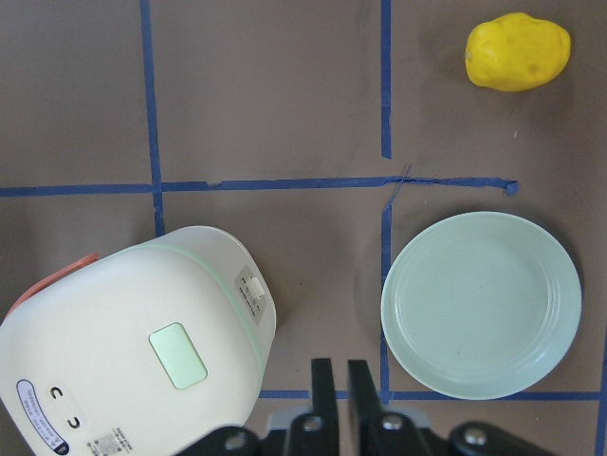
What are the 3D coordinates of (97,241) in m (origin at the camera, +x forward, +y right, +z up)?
(0.493, -0.233, -0.015)

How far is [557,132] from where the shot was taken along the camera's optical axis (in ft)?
1.465

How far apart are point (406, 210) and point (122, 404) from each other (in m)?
0.317

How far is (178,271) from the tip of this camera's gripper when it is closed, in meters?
0.185

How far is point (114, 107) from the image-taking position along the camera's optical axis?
46.8 cm

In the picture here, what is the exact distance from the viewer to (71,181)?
1.587 feet

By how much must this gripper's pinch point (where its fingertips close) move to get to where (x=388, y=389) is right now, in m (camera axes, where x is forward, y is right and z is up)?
(0.340, 0.082, -0.124)

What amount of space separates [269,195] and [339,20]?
190 millimetres

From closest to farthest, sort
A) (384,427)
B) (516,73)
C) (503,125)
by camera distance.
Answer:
(384,427) < (516,73) < (503,125)

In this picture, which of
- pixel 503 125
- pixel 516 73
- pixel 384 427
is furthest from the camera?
pixel 503 125

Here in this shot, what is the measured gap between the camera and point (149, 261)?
31.3cm

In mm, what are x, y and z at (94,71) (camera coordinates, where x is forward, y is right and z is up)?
(463, -222, 164)

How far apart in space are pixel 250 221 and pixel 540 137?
31.2 cm

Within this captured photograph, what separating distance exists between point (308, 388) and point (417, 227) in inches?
8.66

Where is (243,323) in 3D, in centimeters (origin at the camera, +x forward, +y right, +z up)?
(33.2, -4.7, -7.2)

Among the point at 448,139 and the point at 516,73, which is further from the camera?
the point at 448,139

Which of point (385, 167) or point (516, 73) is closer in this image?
point (516, 73)

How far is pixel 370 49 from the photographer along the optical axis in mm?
445

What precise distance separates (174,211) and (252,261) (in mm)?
108

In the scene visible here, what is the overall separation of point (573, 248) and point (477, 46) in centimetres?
23.4

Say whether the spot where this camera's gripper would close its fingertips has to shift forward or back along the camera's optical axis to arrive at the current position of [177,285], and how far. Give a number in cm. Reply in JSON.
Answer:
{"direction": "forward", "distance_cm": 14.7}

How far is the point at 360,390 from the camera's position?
13.4 centimetres

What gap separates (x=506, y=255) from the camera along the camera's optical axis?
1.510ft

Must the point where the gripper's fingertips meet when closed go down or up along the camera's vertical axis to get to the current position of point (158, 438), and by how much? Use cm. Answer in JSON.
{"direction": "down", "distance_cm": 9.3}

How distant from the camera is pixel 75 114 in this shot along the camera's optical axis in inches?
18.57

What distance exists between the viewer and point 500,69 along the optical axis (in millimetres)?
394
